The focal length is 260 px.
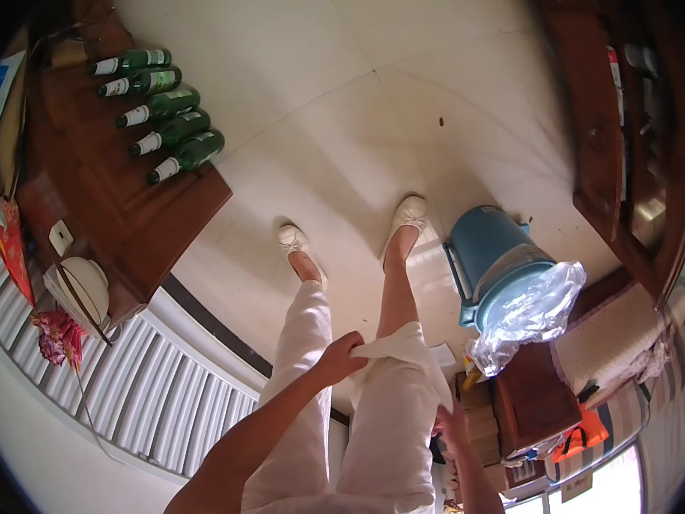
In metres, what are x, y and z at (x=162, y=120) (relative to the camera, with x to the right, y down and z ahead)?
(-0.405, -0.301, 0.426)

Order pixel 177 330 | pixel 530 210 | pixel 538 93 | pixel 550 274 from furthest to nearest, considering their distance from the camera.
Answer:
pixel 177 330 > pixel 530 210 > pixel 538 93 > pixel 550 274

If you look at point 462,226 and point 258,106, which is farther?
point 462,226

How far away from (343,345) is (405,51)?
675mm

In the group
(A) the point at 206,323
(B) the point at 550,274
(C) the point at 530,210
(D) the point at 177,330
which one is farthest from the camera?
(A) the point at 206,323

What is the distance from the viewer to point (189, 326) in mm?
889

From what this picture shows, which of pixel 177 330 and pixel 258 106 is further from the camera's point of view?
pixel 177 330

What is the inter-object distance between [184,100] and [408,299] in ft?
2.453

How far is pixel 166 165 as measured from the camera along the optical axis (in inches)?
16.40

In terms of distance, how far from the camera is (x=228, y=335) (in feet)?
3.515

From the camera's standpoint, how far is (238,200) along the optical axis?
0.721 meters

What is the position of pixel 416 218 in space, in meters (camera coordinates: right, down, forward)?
(0.204, -0.106, 0.698)

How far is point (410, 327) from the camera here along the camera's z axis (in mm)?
527

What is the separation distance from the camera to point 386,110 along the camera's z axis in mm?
547

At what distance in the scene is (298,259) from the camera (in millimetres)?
778

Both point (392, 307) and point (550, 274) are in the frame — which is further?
point (392, 307)

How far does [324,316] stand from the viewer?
0.730 metres

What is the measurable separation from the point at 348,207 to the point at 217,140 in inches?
15.68

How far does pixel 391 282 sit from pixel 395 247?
9.8 centimetres

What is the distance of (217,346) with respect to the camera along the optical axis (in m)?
0.962

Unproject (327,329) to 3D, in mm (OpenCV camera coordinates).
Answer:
(-44, 206, 725)

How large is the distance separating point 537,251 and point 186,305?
1183 millimetres

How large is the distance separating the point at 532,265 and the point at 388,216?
0.405m
